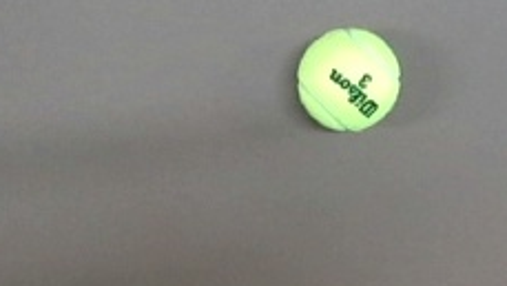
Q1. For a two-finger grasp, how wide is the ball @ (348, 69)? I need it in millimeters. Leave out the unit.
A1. 66

